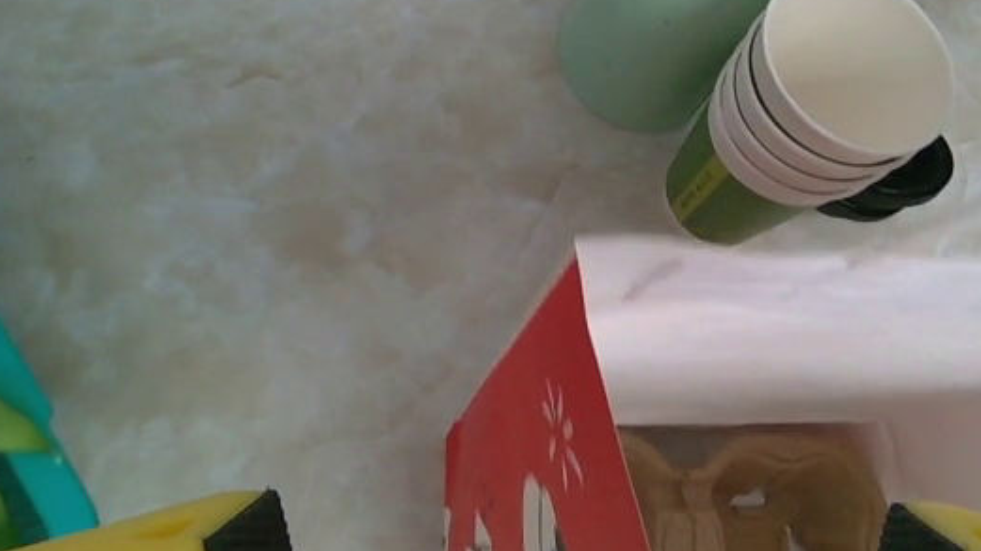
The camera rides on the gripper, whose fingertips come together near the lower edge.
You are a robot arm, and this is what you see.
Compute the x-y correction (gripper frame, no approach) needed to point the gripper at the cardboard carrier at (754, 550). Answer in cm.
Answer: right: 8.6cm; down: 22.2cm
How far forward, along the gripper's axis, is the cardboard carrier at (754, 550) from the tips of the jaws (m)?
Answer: around 0.203m
